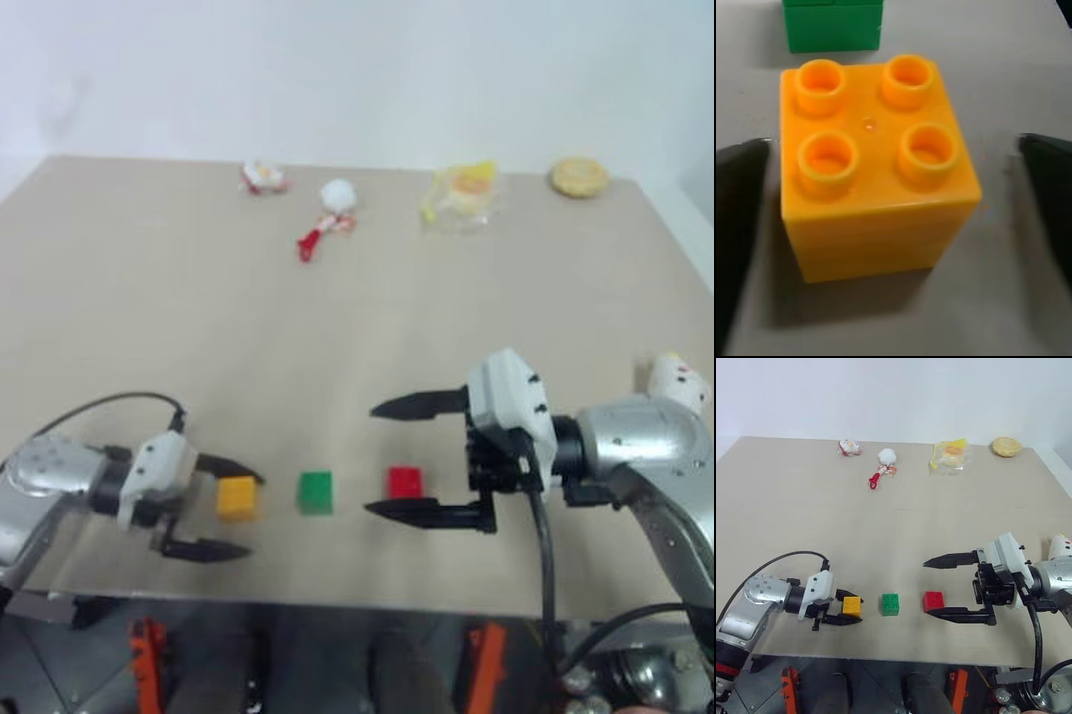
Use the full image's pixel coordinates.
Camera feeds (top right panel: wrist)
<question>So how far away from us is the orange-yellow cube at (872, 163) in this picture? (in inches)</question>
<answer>around 2.6 in</answer>
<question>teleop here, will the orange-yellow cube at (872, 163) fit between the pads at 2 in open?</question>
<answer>yes</answer>
